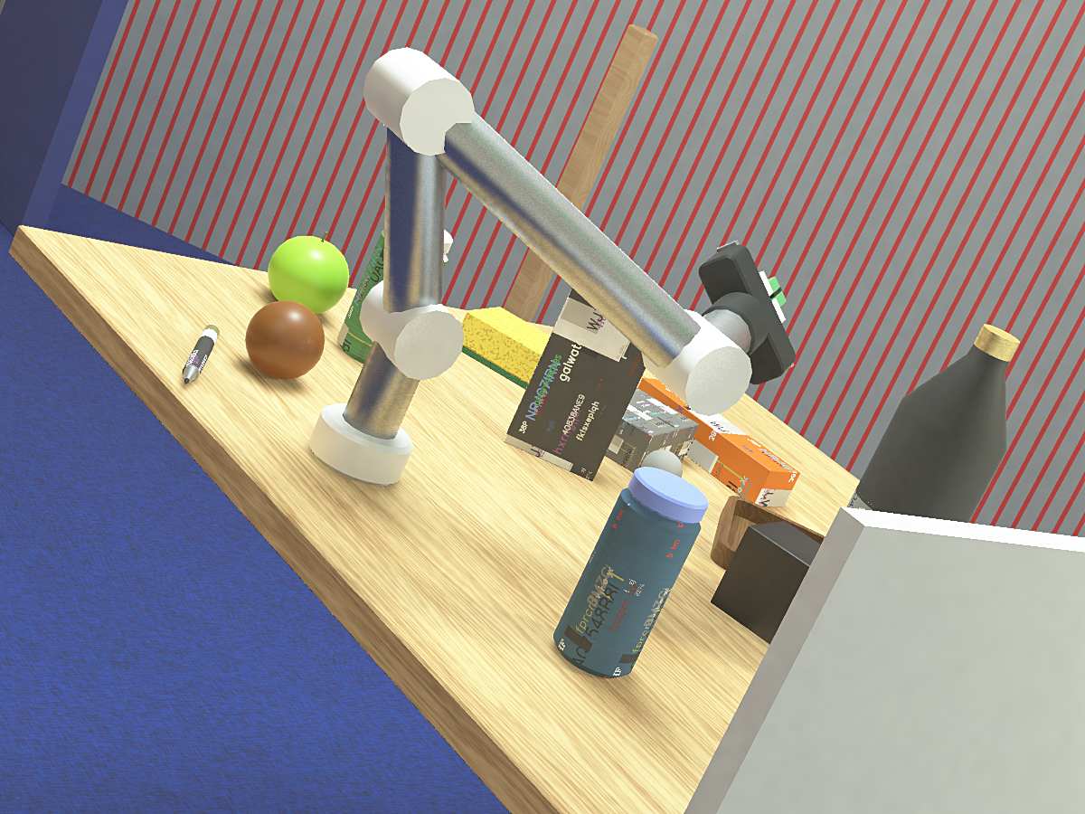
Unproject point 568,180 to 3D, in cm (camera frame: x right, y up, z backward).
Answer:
(4.1, 36.0, -332.7)

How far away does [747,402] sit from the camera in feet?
7.71

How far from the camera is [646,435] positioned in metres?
1.93

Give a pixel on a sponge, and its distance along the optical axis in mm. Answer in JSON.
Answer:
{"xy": [504, 343], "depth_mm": 2047}

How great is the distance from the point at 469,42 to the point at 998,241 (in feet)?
3.81

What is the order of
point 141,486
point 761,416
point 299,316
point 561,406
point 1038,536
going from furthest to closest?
point 141,486 → point 761,416 → point 561,406 → point 299,316 → point 1038,536

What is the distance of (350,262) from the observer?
4.48 m

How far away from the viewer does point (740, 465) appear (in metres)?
2.02

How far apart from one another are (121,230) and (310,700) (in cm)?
183.4

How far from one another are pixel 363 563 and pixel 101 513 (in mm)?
1701

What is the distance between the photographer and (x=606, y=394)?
6.064 feet

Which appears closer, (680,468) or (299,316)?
(299,316)

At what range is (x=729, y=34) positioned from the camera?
4.25 m

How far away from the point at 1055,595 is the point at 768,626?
44.2 centimetres

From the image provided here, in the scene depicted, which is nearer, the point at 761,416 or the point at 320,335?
the point at 320,335

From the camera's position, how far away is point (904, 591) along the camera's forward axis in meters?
1.17

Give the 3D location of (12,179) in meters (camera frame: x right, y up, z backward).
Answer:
(-1.041, 0.446, -4.107)

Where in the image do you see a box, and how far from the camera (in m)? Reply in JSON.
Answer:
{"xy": [765, 576], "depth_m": 1.686}

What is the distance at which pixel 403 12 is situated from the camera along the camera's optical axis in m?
4.33
